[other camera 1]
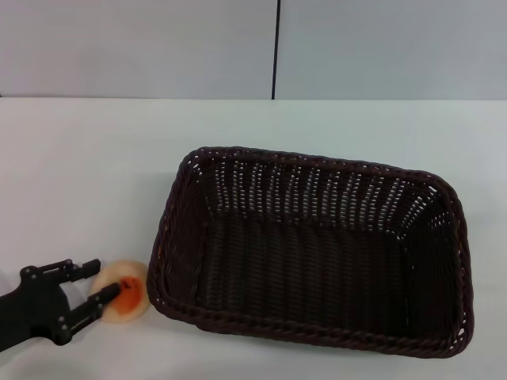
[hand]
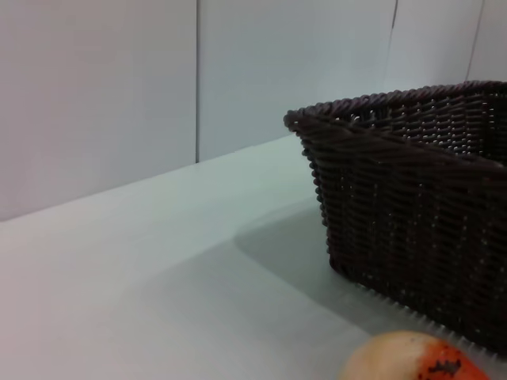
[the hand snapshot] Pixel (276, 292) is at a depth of 33 cm.
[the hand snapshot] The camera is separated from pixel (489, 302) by 26 cm.
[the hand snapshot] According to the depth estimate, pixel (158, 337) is 28 cm from the camera.
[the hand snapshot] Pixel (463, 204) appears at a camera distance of 24 cm.
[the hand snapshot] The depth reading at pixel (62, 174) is 41 cm.
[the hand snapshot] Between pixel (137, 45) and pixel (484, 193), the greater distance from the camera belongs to pixel (137, 45).
